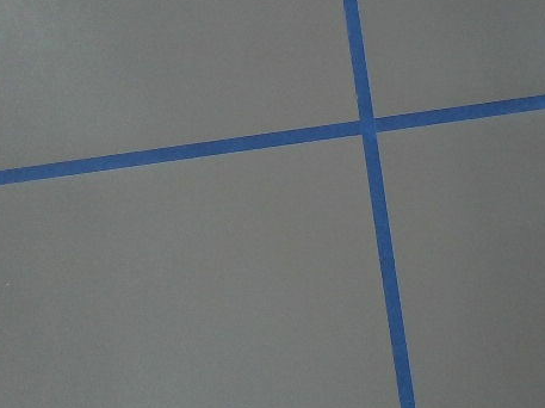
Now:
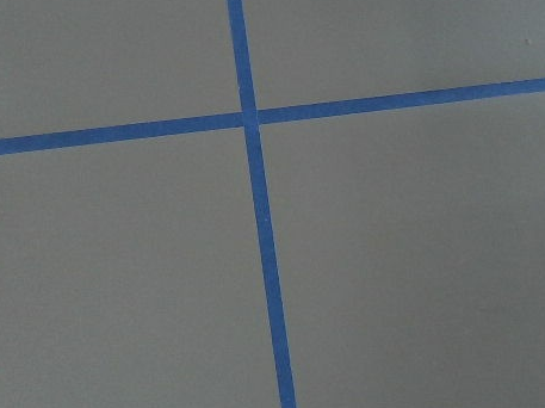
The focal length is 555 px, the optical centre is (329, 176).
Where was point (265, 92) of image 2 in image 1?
[382, 100]
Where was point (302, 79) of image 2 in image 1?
[418, 86]
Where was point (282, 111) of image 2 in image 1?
[399, 118]
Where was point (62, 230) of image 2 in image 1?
[197, 233]
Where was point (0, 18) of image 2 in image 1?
[141, 39]
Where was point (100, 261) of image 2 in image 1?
[231, 263]
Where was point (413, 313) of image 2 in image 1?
[534, 321]
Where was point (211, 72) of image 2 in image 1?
[331, 82]
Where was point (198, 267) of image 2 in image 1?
[320, 270]
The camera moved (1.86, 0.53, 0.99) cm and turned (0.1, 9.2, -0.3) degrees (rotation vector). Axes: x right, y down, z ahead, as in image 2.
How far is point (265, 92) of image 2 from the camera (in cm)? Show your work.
In image 1: (382, 100)
Lens distortion: small
With the camera's turn undone = (382, 100) rotated by (-0.1, -9.2, 0.3) degrees = (293, 101)
Parallax in x = 293 - 265 = 28 px
Pixels from centre = 293 - 329 = -36 px
Depth = (focal length * move right - pixels from centre * move ahead) / parallax = (555 * 1.86 - (-36) * 0.99) / 28 = (1032.3 - (-35.64)) / 28 = 1067.94 / 28 = 38.1 cm
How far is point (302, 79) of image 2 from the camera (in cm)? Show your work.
In image 1: (418, 86)
Lens distortion: small
With the camera's turn undone = (418, 86) rotated by (-0.1, -9.2, 0.3) degrees = (329, 88)
Parallax in x = 329 - 302 = 27 px
Pixels from centre = 329 - 329 = 0 px
Depth = (focal length * move right - pixels from centre * move ahead) / parallax = (555 * 1.86 - 0 * 0.99) / 27 = (1032.3 - 0) / 27 = 1032.3 / 27 = 38.2 cm
